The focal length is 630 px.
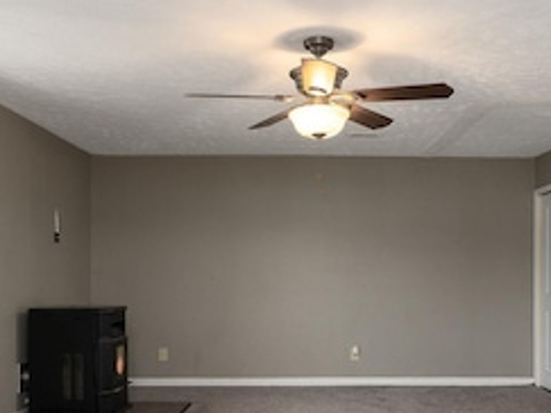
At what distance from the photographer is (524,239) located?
666cm

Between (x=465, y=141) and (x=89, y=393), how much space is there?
4.01m

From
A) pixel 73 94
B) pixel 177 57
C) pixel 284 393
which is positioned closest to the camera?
pixel 177 57

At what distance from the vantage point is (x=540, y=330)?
643 cm

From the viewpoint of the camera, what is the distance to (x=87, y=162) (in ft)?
22.3

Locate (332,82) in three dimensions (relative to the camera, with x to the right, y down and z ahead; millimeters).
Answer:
(314, -635, 3439)

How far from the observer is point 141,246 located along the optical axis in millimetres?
6859

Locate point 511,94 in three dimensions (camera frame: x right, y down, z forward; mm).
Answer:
(1647, -757, 4397)

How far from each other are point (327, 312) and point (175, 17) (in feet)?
13.7

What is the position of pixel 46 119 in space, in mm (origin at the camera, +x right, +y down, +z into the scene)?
(-1815, -664, 5354)

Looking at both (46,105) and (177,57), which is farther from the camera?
(46,105)

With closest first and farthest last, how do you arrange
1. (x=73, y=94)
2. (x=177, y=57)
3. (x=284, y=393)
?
(x=177, y=57)
(x=73, y=94)
(x=284, y=393)

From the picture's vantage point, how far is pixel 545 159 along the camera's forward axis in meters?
6.46

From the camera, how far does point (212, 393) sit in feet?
20.4

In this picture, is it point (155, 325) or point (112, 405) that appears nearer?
point (112, 405)

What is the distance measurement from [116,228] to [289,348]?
2233 millimetres

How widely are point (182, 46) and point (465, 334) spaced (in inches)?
178

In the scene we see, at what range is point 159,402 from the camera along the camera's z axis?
18.9 ft

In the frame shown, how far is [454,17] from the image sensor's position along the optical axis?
312cm

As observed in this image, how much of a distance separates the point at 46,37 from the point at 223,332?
155 inches

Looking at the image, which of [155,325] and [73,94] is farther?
[155,325]

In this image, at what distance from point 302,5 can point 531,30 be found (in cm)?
121

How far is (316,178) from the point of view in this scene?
22.5 feet
